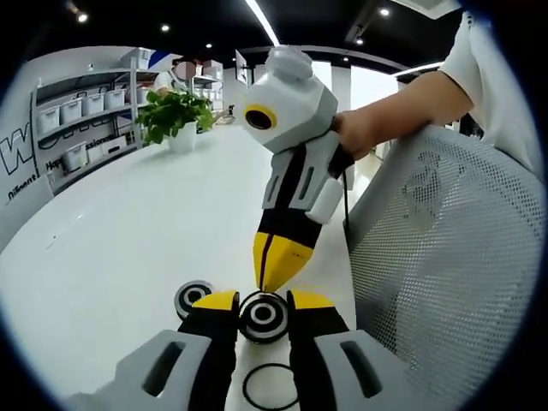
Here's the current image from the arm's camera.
- For this photo, is the black-rimmed metal wheel at (x=264, y=318) or the point at (x=248, y=201) closer to the camera?
a. the black-rimmed metal wheel at (x=264, y=318)
b. the point at (x=248, y=201)
- a
- What's the depth of the point at (x=334, y=220) in this frame?
a. 1169 mm
b. 563 mm
c. 271 mm
- c
- What depth would a depth sensor at the camera report for the point at (x=322, y=128)?
a. 218 mm
b. 71 mm
c. 124 mm
- c
- Work out how far the point at (x=422, y=184) is from the camera's viewpoint.
a. 260 mm
b. 444 mm
c. 152 mm
d. 761 mm
- c
- Can you tell if the point at (x=217, y=296) is more than 200 mm away from the camera?
a. No
b. Yes
- a
- Give the depth of the point at (x=262, y=133) relative to the camera.
a. 149 mm
b. 68 mm
c. 31 mm
- a
- The point at (x=142, y=289) is how far from the camera?
a. 149 mm
b. 243 mm
- a
